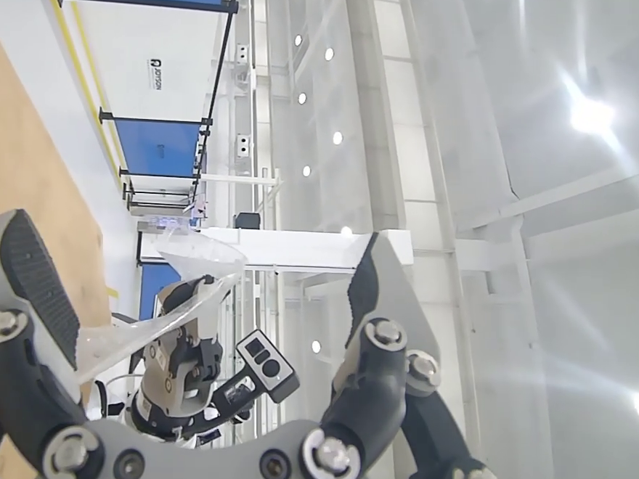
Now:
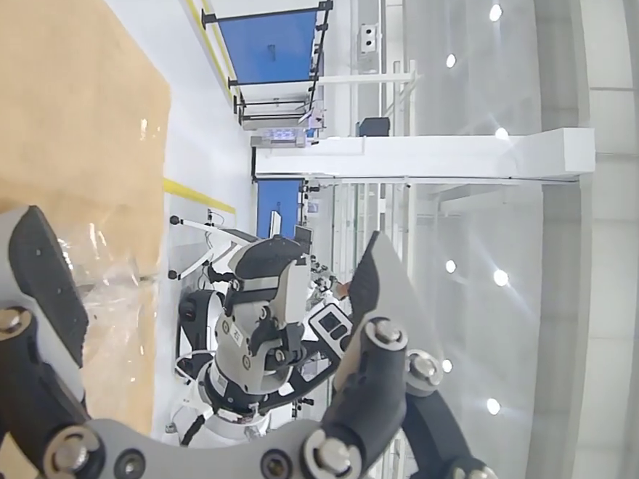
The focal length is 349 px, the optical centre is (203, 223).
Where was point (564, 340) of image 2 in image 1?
hidden
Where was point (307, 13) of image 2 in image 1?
[192, 125]
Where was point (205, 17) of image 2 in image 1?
[102, 114]
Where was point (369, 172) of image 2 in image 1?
[244, 259]
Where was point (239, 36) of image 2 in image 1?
[133, 134]
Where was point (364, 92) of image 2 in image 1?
[240, 190]
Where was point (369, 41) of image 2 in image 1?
[243, 148]
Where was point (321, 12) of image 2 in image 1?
[203, 125]
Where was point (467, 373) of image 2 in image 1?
hidden
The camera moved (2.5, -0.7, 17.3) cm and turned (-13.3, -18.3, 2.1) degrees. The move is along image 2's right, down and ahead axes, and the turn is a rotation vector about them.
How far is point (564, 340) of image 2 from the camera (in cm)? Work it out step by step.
In image 1: hidden, so can't triangulate
Depth by eye ~ 383.2 cm
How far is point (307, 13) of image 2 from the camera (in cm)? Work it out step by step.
In image 1: (192, 125)
Lens distortion: small
With the camera's turn undone = (192, 125) rotated by (13.3, 18.3, -2.1) degrees = (306, 21)
Disparity in y = 21 - 13 = 8 px, too small to triangulate
Depth by eye ~ 289.2 cm
